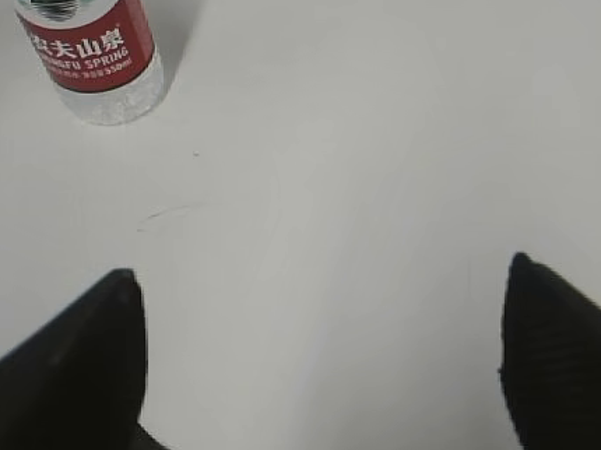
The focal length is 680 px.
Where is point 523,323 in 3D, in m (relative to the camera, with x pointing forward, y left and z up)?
(0.110, -0.035, -0.016)

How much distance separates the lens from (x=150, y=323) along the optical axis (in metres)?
0.361

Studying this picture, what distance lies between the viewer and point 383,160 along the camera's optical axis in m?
0.403

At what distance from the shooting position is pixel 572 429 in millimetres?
95

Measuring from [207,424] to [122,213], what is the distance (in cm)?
13.1

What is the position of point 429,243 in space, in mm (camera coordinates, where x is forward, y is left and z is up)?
(374, -71, -10)

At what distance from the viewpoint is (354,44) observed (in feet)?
1.479

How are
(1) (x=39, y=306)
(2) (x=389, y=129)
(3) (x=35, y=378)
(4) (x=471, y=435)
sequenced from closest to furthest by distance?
(3) (x=35, y=378)
(4) (x=471, y=435)
(1) (x=39, y=306)
(2) (x=389, y=129)

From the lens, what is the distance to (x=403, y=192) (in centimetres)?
39.1

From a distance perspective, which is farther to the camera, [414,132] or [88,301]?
[414,132]

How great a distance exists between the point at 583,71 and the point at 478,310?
183mm

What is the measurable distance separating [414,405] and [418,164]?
0.139 meters

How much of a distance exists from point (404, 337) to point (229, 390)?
9.0 centimetres

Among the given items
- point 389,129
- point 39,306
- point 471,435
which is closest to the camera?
point 471,435

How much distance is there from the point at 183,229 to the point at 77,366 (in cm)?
29.6

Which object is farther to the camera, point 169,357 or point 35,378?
point 169,357

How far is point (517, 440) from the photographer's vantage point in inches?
12.68

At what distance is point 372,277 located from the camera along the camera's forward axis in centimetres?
36.6

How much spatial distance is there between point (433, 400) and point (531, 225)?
0.370 ft

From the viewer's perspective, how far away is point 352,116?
1.378ft

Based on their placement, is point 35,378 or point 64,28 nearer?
point 35,378

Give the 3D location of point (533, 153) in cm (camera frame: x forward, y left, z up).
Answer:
(39.9, -13.8, 4.2)

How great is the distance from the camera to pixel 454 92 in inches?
16.73
